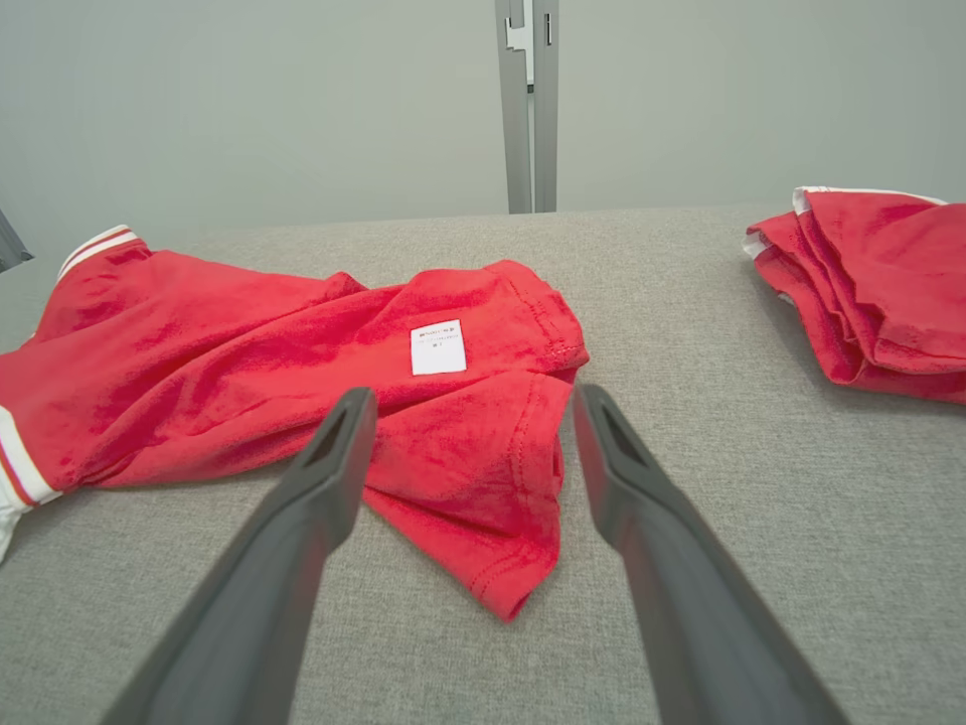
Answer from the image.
Prompt: Confirm or deny: the white label is wider than 1.1 centimetres.
Response: yes

Prompt: Compute the depth of the white label in camera coordinates. In cm, please. Tell me briefly.
Response: About 25.0 centimetres.

